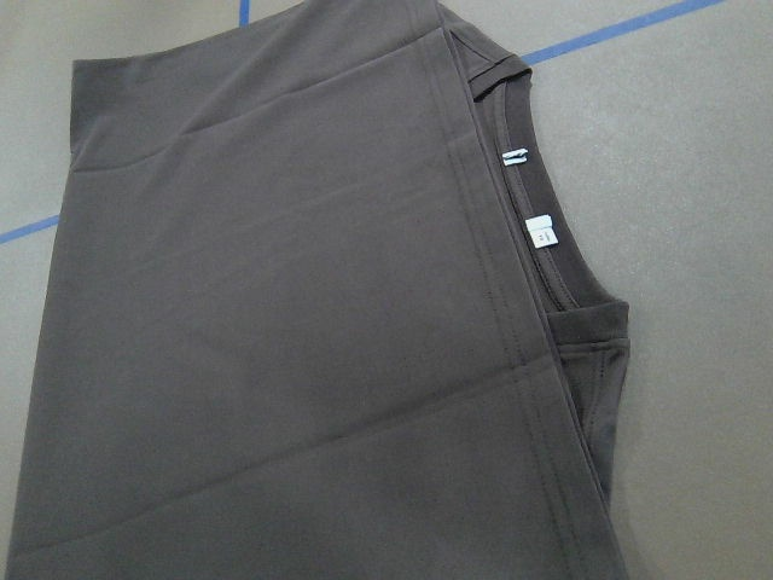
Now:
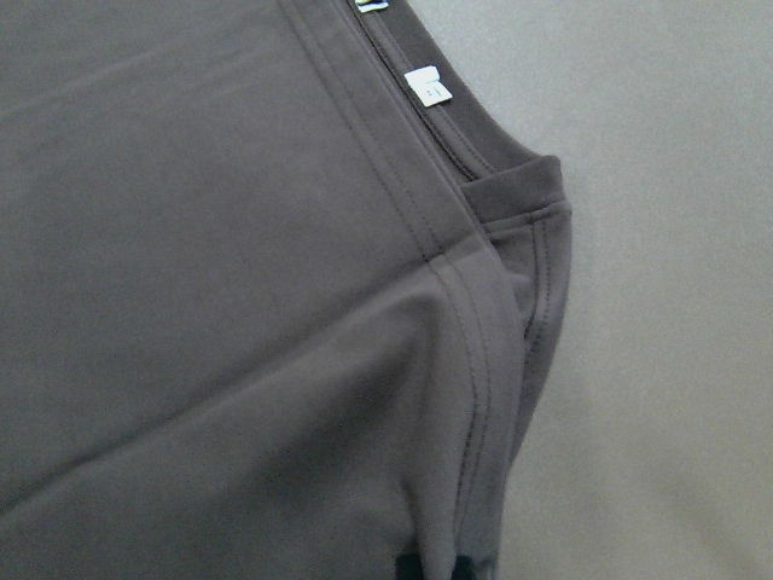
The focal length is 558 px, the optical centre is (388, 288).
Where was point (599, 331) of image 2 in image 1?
[626, 444]
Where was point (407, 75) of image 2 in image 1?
[528, 221]
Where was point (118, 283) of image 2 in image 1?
[318, 344]
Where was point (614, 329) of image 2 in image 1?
[638, 445]
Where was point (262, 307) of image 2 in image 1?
[399, 378]
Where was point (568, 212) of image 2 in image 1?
[624, 347]
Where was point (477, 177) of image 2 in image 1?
[564, 308]
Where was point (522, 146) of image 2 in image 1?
[602, 290]
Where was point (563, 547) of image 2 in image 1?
out of view
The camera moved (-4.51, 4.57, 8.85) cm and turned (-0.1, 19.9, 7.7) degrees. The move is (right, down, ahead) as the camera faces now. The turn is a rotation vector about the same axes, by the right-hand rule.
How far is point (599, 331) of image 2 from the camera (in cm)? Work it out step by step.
Same point in image 1: (626, 444)
Lens distortion: small
Corrected for the turn = (626, 444) rotated by (0.1, -19.9, -7.7) degrees = (436, 412)
Shift in x = 436 - 599 = -163 px
Pixels from centre = 436 - 388 = 48 px
Depth = (focal length · move right - pixels from centre · move ahead) / shift = (558 · (-4.51) - 48 · 8.85) / (-163) = (-2516.58 - 424.8) / (-163) = -2941.38 / (-163) = 18.0 cm
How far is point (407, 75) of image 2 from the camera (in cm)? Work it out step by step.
Same point in image 1: (528, 221)
Lens distortion: small
Corrected for the turn = (528, 221) rotated by (0.1, -19.9, -7.7) degrees = (322, 217)
Shift in y = 217 - 75 = 142 px
Pixels from centre = 217 - 288 = -71 px
Depth = (focal length · move down - pixels from centre · move ahead) / shift = (558 · 4.57 - (-71) · 8.85) / 142 = (2550.06 - (-628.35)) / 142 = 3178.41 / 142 = 22.4 cm
